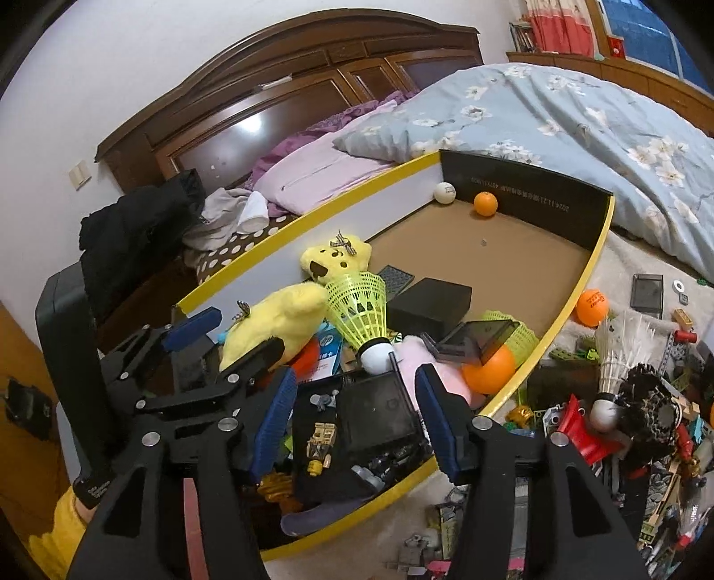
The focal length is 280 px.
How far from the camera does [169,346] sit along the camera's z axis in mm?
177

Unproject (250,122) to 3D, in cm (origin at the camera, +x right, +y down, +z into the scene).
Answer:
(-36.5, -61.1, 74.6)

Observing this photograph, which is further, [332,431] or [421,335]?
[421,335]

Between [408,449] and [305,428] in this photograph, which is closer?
[408,449]

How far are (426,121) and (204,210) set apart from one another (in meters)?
0.64

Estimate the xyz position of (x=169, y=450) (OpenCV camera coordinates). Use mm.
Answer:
(-59, 47, 62)

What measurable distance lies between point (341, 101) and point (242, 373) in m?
1.06

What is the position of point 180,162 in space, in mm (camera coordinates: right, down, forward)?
(-585, -457, 683)

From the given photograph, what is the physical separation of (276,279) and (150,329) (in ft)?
0.68

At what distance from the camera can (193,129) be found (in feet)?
2.23

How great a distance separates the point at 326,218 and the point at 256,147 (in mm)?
627

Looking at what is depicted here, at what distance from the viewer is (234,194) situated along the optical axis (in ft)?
2.36

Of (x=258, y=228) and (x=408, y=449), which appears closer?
(x=408, y=449)

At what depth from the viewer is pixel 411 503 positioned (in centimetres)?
16.7

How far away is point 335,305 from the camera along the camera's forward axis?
0.21 m

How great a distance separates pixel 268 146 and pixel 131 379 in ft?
2.88

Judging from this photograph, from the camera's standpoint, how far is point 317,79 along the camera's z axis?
794mm

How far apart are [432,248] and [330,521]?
350mm

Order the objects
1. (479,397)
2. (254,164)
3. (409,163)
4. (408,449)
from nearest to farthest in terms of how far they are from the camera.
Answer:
1. (408,449)
2. (479,397)
3. (409,163)
4. (254,164)

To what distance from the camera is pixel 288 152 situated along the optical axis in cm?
77.5

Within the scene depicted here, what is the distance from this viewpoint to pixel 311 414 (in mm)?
192

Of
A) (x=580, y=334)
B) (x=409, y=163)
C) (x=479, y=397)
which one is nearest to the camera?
(x=479, y=397)

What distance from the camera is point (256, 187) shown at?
72.0 cm
